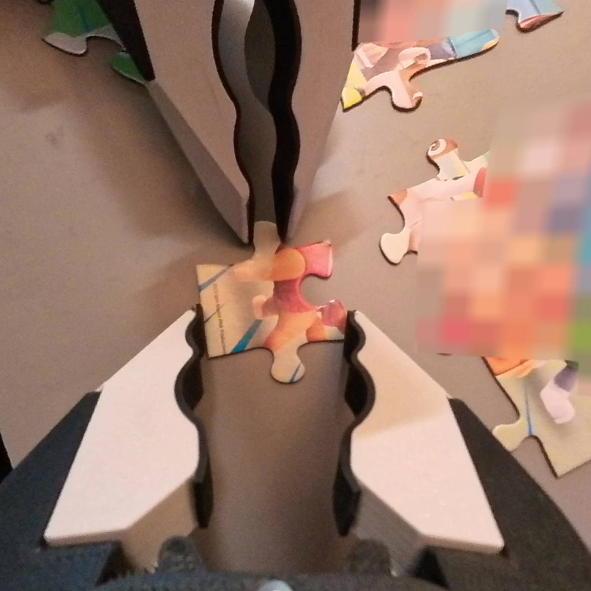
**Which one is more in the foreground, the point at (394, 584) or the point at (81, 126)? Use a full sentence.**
In the comparison between the point at (394, 584) and the point at (81, 126), the closer to the camera is the point at (394, 584).

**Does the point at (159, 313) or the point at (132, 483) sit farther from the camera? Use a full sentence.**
Between the point at (159, 313) and the point at (132, 483), the more distant from the lens is the point at (159, 313).

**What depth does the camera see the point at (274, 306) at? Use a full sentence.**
Measured from the camera, the point at (274, 306) is 157 mm away.

